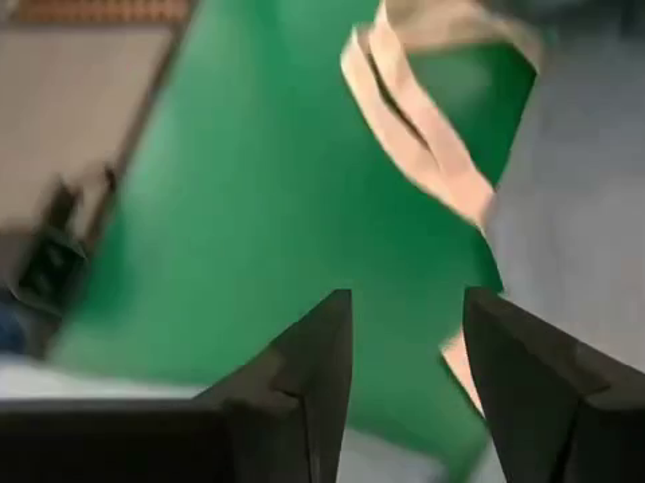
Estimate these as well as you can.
camera range to the cream tote strap located at (423,128): 32 cm
est. distance the surface at (6,324) to the cream tote strap located at (423,128): 32 cm
depth reading for the surface at (78,244): 32 cm
the surface at (565,85) distance from the surface at (78,244): 38 cm
the surface at (250,348) distance from the surface at (203,303): 5 cm
front-most of the surface at (203,303), the surface at (319,78): the surface at (203,303)
measured depth of the surface at (565,85): 32 cm
